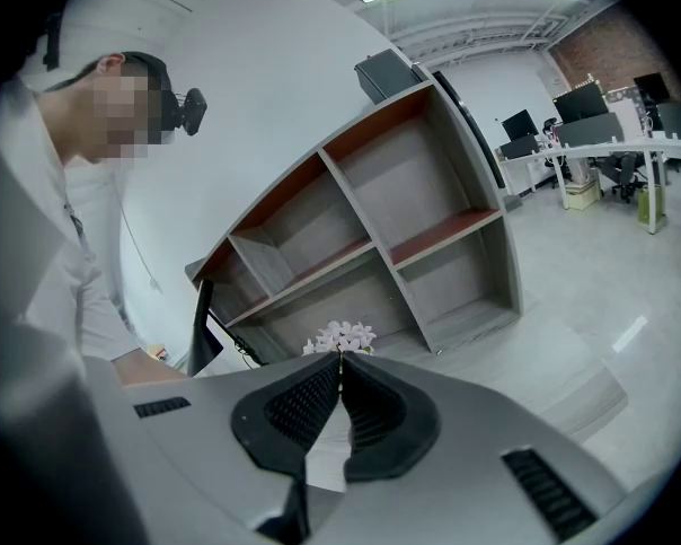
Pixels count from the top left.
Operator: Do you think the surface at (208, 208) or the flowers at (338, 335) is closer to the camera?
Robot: It looks like the flowers at (338, 335) is nearer.
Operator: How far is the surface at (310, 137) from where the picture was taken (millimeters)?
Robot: It's roughly 393mm from the lens.
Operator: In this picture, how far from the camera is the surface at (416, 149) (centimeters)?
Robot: Maybe 34.6cm.
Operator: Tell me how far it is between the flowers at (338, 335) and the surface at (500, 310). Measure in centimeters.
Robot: Just about 44.9cm.
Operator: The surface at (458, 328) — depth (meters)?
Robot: Close to 0.407m.
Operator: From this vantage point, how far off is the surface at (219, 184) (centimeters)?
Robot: Depth: 51.1cm.
